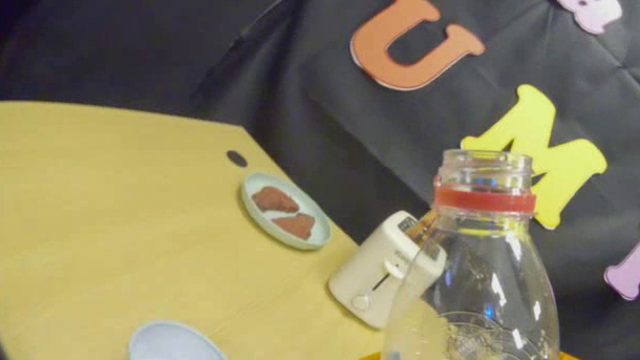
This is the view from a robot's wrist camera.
<question>Find the distance between pixel (420, 2) and the camera.</question>
<answer>85.4 centimetres</answer>
<question>Find the distance between the cream toaster at (384, 269) and the camera.</question>
<answer>49.6 centimetres</answer>
<question>Find the distance between the pale green plate at (285, 211) and the camera.</question>
<answer>69.2 centimetres</answer>
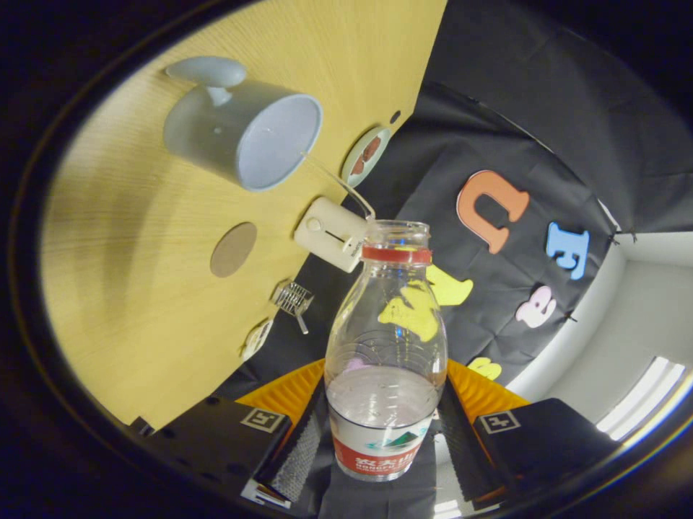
<question>Find the distance between the coaster at (233, 249) and the camera.</question>
<answer>34.3 centimetres</answer>
<question>Find the distance between pixel (207, 295) and the camera.</question>
<answer>33.8 centimetres</answer>
<question>Find the distance between the bottle at (385, 346) and the camera.</question>
<answer>9.0 centimetres</answer>
